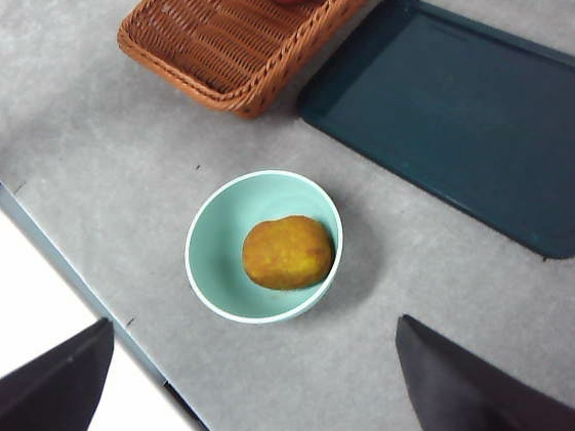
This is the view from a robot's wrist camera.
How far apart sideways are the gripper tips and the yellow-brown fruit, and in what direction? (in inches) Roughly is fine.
1 inch to the right.

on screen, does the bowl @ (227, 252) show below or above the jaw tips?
In the picture, the bowl @ (227, 252) is above the jaw tips.

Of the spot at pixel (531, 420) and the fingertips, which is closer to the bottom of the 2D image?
The spot at pixel (531, 420) is closer to the bottom edge than the fingertips.

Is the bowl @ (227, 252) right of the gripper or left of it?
Left.

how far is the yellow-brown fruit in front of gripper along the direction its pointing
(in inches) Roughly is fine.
8 inches.

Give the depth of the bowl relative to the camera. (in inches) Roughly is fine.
15 inches.

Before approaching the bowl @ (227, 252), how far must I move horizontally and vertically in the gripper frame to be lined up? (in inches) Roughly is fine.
Go 1 inch to the left and 4 inches down.

